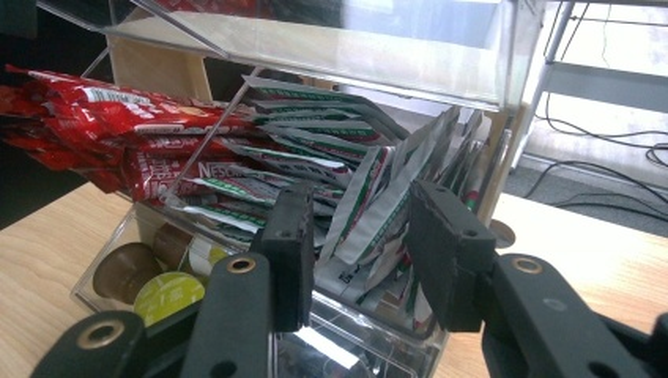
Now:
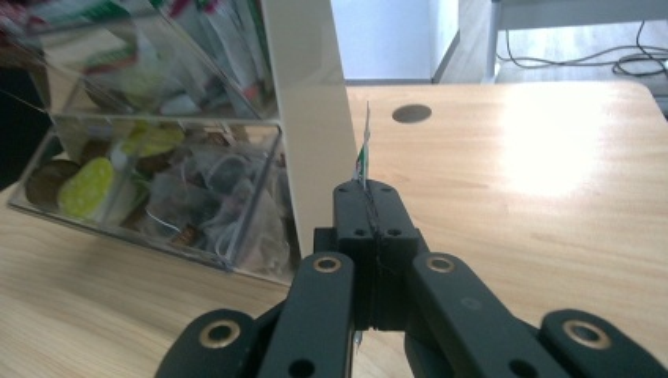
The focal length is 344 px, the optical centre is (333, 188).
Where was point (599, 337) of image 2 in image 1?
on the gripper
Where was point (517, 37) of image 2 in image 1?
[558, 99]
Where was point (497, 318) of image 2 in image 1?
on the gripper
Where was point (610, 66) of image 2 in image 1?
[644, 151]
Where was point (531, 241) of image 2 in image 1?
out of view
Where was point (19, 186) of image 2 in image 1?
[86, 275]
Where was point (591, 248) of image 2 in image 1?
out of view
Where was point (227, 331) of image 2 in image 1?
on the gripper
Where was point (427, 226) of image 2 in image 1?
out of view
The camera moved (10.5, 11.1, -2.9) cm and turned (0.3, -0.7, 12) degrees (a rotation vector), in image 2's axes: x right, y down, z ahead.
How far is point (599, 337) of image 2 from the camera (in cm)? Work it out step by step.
Same point in image 1: it moves with the camera, so can't triangulate
Estimated depth: about 5.3 cm
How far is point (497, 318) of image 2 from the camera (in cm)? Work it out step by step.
Same point in image 1: it moves with the camera, so can't triangulate
Estimated depth: about 5.5 cm
